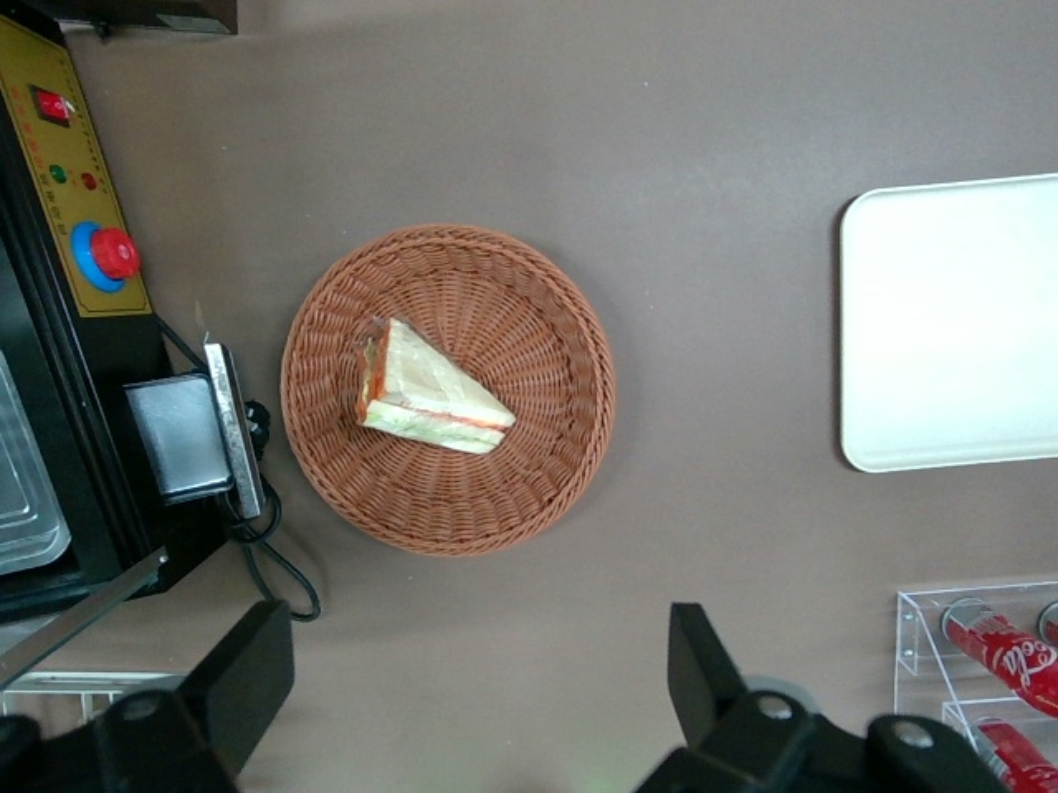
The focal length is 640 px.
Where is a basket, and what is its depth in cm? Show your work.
Pixel: (554, 479)
Opposite edges: (373, 241), (522, 540)
Size in the image = sqrt((522 - 373)^2 + (540 - 241)^2) = 334 px
Real size: about 29.0 cm
Distance = focal length * real size / size in the image = 640 * 29.0 / 334 = 55.6 cm
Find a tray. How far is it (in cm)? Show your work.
Pixel: (951, 322)
Opposite edges: (948, 184), (948, 466)
Size in the image = 466 - 184 = 282 px
Real size: about 26.4 cm
Distance = focal length * real size / size in the image = 640 * 26.4 / 282 = 59.9 cm
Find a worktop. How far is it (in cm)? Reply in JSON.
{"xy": [662, 132], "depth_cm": 57.0}
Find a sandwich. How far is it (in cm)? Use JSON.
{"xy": [428, 392], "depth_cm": 50.8}
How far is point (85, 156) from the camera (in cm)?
53.3
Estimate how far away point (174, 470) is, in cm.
56.4
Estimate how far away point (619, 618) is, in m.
0.654
